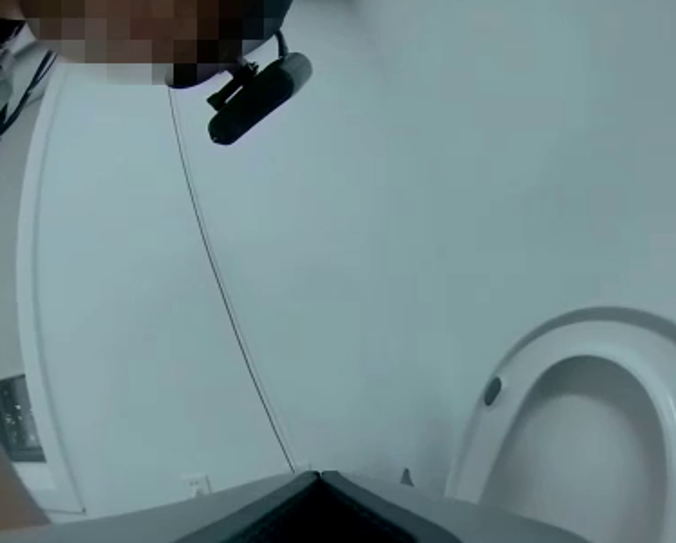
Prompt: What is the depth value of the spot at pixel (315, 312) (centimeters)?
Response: 82.6

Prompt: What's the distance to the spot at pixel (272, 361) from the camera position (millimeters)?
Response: 767

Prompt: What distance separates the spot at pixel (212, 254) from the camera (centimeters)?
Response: 82.0

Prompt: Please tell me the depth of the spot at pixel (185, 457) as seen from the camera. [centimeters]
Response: 64.3

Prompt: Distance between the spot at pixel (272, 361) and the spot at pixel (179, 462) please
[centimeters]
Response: 44.7

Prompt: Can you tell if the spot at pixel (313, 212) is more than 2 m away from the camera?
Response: no

